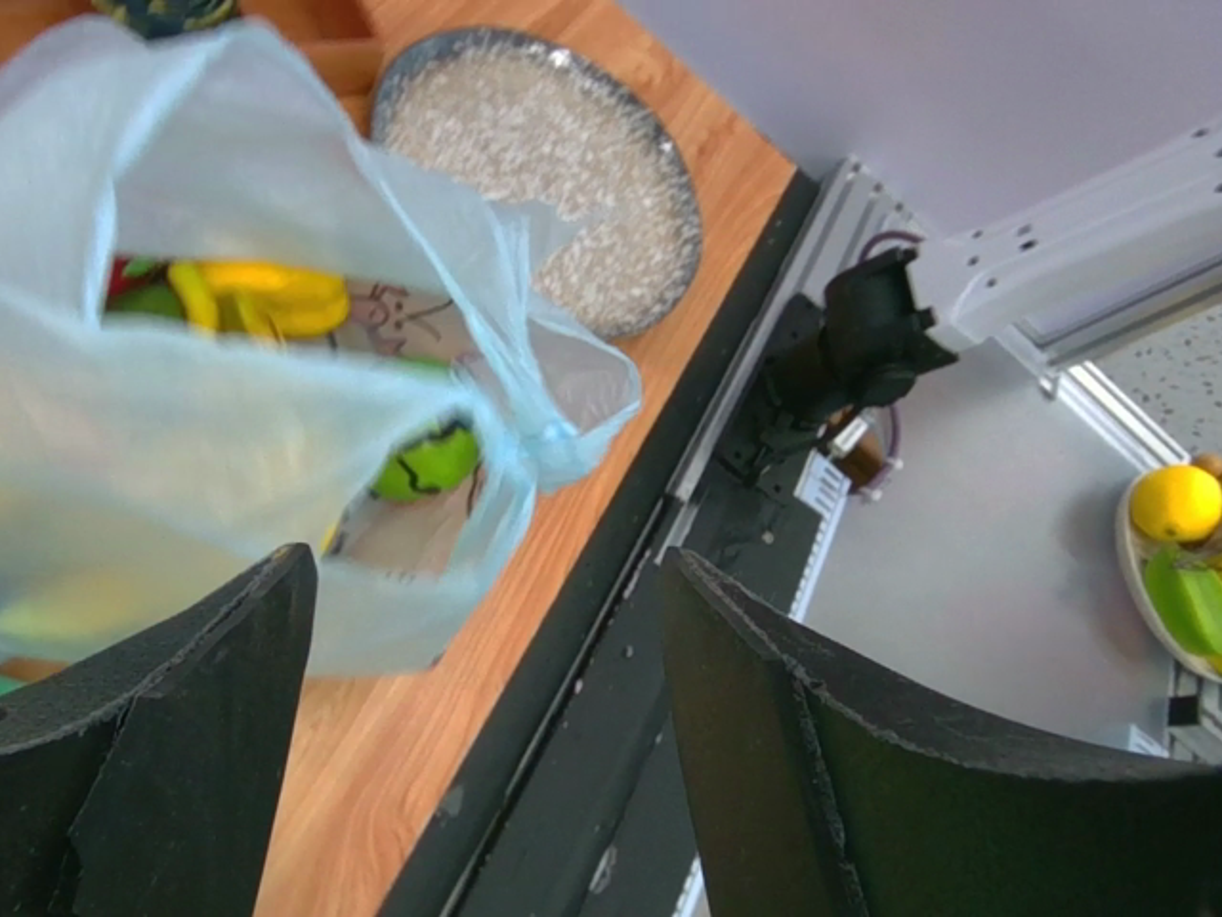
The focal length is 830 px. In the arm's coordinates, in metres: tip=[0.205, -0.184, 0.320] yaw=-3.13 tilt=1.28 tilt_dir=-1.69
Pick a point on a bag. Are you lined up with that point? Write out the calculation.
Bag: at (46, 423)
Going straight down, the gripper lands at: (249, 708)
Offset right in the picture: about -0.095 m
Offset up in the picture: about 0.071 m
Picture right, in the arm's axes = (cos(yaw), sin(yaw)) = (cos(-3.13), sin(-3.13)) = (-1.000, -0.012)
Picture up, in the arm's axes = (-sin(yaw), cos(yaw)) = (0.012, -1.000)
Move = offset right * picture right + offset up * picture up = -0.095 * (-1.000, -0.012) + 0.071 * (0.012, -1.000) = (0.096, -0.070) m
Target = tip + move = (0.205, -0.184) + (0.096, -0.070) = (0.301, -0.254) m
Length of the move = sqrt(0.096^2 + (-0.070)^2) = 0.119 m
Lined up (within 0.02 m)? 0.119 >= 0.02, so no
